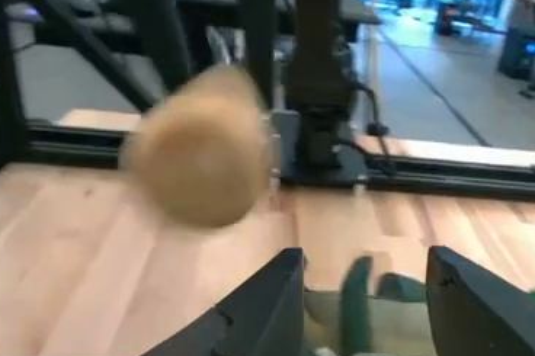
Follow the gripper's pointing line: does it get within 0.021 m of the green strap located at 356,286? Yes or no?
No.
I need the approach-axis distance from the fingertips to the green strap located at 356,286. Measure in metres.
0.069
